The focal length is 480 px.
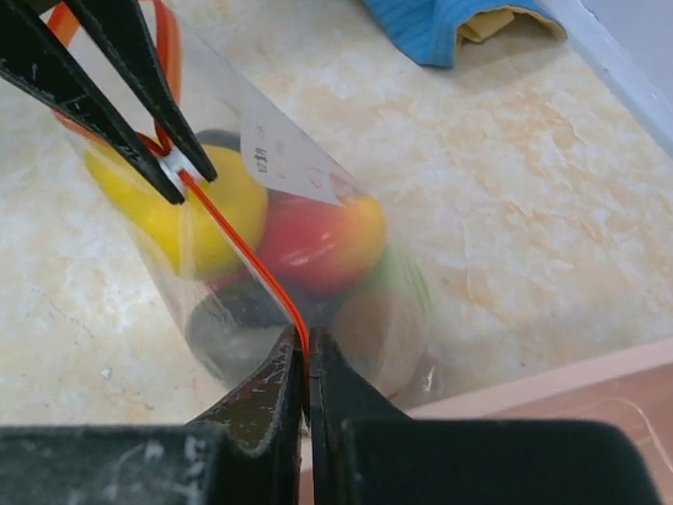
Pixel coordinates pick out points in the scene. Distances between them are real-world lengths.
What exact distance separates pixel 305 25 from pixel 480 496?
0.56 m

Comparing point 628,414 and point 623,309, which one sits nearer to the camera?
point 628,414

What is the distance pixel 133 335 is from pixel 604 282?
385 mm

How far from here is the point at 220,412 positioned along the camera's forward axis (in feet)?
0.27

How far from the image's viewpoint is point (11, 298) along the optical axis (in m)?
0.37

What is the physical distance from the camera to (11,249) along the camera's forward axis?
39.3 centimetres

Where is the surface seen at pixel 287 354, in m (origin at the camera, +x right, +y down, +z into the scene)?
(-0.012, 0.024, 0.115)

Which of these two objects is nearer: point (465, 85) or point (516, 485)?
point (516, 485)

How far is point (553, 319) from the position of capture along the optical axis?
1.274 feet

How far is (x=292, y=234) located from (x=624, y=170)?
0.38 metres

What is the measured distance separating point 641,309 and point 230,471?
0.44 meters

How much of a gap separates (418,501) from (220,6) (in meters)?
0.59

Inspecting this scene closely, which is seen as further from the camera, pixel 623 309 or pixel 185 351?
pixel 623 309

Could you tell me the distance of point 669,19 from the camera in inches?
18.45

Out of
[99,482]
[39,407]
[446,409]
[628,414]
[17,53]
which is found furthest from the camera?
[39,407]

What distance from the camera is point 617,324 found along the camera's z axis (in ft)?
1.28

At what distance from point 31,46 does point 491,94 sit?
0.45 meters

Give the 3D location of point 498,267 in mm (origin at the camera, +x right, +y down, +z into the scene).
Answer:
(135, 13, 406)

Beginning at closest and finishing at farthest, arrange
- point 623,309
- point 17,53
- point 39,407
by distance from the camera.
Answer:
point 17,53 → point 39,407 → point 623,309

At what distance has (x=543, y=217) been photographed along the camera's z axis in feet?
1.41

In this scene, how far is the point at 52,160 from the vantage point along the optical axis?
0.43 metres

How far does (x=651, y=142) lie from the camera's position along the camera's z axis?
1.556ft

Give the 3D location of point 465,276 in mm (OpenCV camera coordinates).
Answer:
(106, 20, 401)
